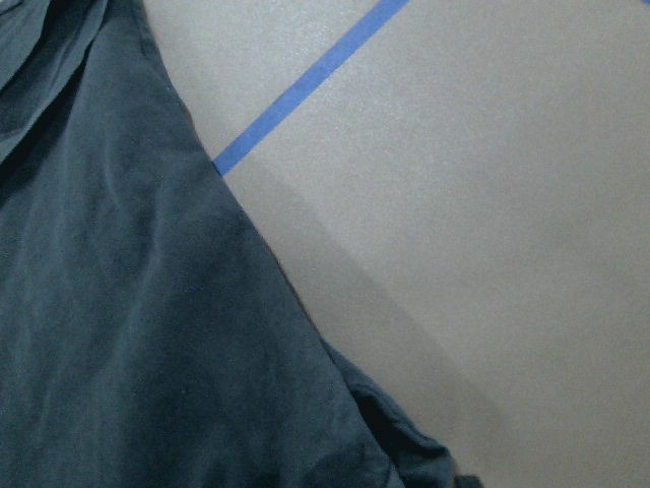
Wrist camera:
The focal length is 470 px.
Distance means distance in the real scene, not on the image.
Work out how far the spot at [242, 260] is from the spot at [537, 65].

14.3 cm.

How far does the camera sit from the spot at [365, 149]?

19.9 cm.

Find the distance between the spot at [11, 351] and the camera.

21.6 cm.

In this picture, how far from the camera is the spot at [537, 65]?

18.7 cm.

